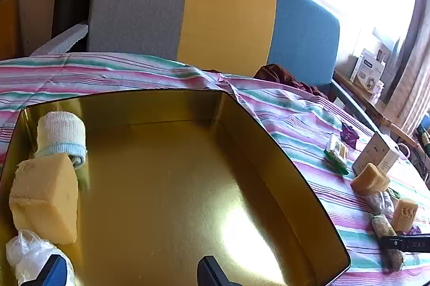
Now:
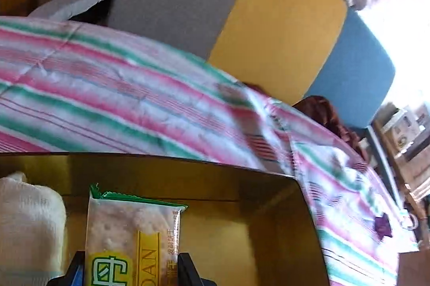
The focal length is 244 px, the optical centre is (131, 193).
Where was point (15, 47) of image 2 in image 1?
[29, 75]
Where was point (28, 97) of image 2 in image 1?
[48, 96]
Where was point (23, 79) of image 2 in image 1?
[41, 89]
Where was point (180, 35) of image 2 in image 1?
[148, 54]
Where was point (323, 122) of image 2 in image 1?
[277, 80]
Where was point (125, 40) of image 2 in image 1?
[103, 57]
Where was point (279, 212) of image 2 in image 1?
[223, 116]
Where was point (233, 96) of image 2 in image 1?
[183, 73]
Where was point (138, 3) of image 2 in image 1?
[107, 36]
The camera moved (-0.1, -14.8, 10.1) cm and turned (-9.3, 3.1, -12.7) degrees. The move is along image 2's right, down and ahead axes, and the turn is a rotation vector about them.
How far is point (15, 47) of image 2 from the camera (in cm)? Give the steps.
Same point in image 1: (29, 75)
Lens distortion: too large to triangulate
Estimated depth ~ 27.6 cm
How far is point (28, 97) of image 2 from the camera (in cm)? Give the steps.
Same point in image 1: (48, 96)
Lens distortion: too large to triangulate
Estimated depth ~ 23.4 cm
